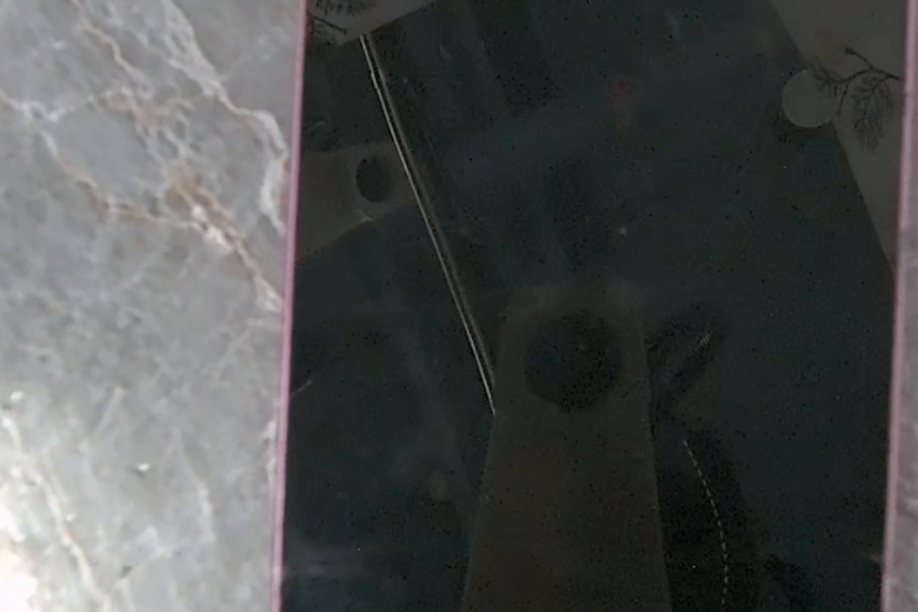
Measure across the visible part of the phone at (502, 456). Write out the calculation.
Actual size ≈ 7.4 cm
Endpoints: (283, 447), (891, 472)
Size in pixels = sqrt((891 - 283)^2 + (472 - 447)^2) = 609 px
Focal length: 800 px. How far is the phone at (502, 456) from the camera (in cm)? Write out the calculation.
Depth = focal length * actual size / size in pixels = 800 * 7.4 / 609 = 9.7 cm
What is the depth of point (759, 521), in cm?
9.7
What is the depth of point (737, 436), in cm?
9.7
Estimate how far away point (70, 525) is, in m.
0.10
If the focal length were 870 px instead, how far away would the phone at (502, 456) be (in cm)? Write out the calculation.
Depth = focal length * actual size / size in pixels = 870 * 7.4 / 609 = 10.6 cm
